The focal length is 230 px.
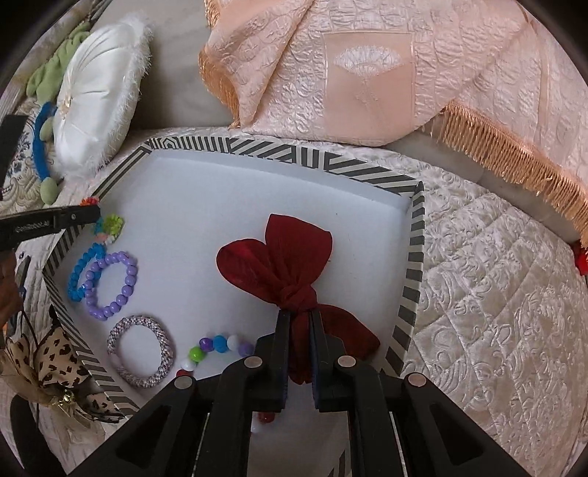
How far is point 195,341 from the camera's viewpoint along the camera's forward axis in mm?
132

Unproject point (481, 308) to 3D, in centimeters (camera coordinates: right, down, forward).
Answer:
(14.7, 3.8, 13.3)

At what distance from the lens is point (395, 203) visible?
0.570ft

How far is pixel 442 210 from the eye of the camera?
18.6 centimetres

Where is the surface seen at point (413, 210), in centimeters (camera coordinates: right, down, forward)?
(8.9, -3.8, 15.2)

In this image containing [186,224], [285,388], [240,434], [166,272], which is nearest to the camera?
[240,434]

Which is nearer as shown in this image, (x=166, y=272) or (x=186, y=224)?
(x=166, y=272)

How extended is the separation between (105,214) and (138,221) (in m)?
0.08

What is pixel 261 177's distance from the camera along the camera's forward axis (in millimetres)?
207

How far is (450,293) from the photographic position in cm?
14.3

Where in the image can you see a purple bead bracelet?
(121, 286)

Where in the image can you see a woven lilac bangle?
(147, 352)

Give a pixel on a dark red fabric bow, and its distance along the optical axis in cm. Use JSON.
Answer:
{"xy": [272, 257], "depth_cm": 13.7}

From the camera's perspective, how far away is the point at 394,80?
155mm

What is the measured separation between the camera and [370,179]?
17.1 centimetres

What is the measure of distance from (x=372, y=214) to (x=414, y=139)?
0.418 ft

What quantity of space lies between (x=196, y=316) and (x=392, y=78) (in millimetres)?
273

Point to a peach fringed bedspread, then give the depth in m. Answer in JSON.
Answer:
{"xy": [368, 73], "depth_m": 0.165}

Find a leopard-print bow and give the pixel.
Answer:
(48, 363)

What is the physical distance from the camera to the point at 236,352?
5.01 inches

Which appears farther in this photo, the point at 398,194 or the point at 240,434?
the point at 398,194

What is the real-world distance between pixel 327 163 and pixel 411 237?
0.09m
